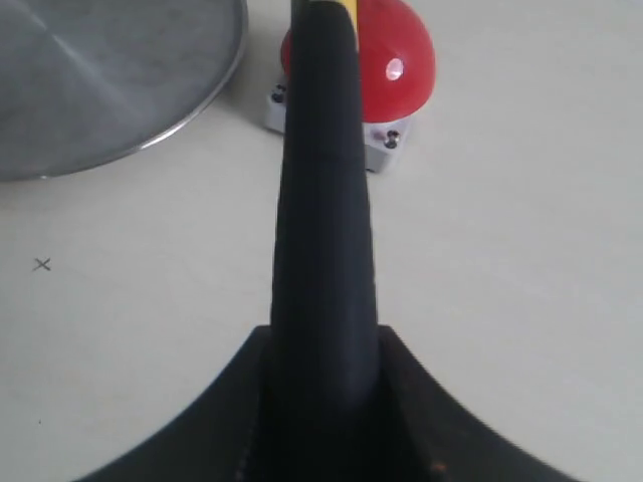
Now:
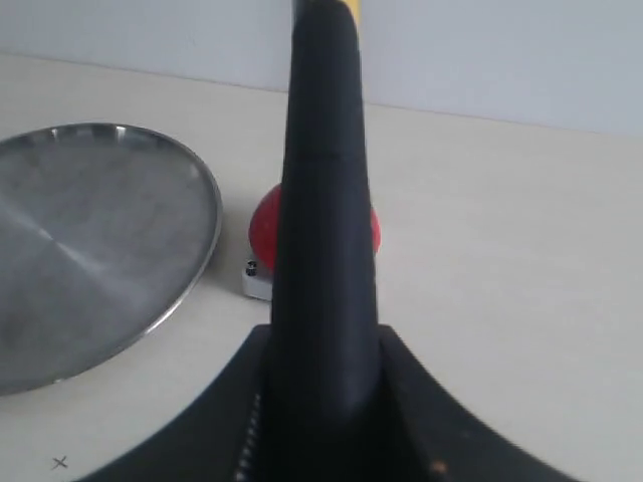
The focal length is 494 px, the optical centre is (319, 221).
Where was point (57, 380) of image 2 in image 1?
[43, 176]
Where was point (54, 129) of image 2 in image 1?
out of view
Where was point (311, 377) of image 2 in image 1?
on the gripper
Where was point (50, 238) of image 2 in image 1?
[44, 28]
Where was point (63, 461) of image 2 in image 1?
[46, 263]
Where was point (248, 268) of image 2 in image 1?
[275, 93]
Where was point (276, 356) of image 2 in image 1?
on the gripper
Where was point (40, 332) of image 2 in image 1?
[26, 127]
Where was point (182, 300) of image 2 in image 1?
[192, 118]
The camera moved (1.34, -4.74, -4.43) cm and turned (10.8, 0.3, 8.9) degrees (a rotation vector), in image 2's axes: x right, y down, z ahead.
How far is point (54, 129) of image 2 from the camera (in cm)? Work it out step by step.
In image 1: out of view, so can't triangulate
Depth ≈ 46.1 cm
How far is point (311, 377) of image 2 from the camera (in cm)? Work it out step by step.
In image 1: it moves with the camera, so can't triangulate
Depth ≈ 8.3 cm
